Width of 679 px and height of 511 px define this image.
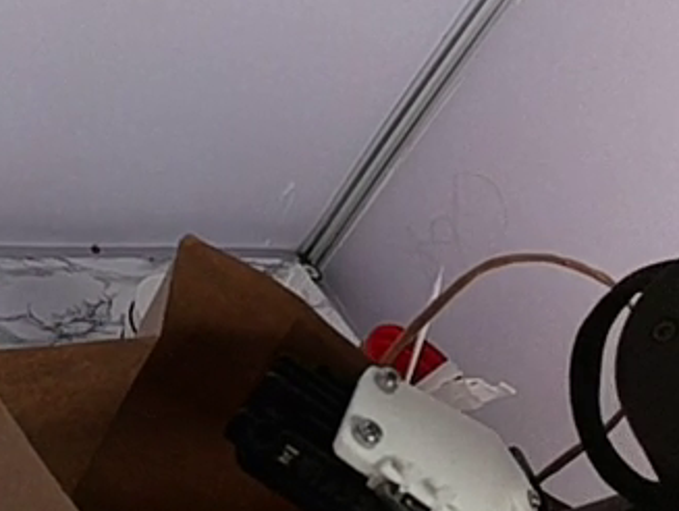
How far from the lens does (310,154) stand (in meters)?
0.876

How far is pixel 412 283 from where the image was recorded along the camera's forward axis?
3.030 feet

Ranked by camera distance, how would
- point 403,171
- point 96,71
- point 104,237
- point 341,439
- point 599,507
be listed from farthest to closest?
point 403,171, point 104,237, point 96,71, point 599,507, point 341,439

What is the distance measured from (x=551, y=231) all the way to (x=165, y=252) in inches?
17.80

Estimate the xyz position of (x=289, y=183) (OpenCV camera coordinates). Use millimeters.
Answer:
(-63, -91, 892)

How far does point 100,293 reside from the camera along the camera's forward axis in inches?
27.03

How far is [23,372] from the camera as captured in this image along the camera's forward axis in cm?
18.9

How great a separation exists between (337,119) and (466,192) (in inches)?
7.25

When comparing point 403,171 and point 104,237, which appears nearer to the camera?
point 104,237

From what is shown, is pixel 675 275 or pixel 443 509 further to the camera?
pixel 443 509

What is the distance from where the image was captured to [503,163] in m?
0.839

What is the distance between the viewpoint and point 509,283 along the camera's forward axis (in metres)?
0.828

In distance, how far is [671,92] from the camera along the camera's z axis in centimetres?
69.8

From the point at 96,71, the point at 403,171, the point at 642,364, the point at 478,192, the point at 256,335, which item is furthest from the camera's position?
the point at 403,171

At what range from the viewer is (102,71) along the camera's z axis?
61.6cm

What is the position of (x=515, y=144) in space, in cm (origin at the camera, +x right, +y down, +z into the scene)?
(21.3, -13.7, 82.8)

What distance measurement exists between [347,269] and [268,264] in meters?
0.139

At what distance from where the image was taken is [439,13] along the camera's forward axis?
823mm

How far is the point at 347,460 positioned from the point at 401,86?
774 mm

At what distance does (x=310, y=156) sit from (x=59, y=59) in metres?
0.372

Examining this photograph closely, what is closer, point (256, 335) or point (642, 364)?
point (642, 364)

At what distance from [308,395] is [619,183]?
25.99 inches

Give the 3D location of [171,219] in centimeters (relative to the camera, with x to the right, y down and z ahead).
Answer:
(-19.7, -4.4, 80.8)
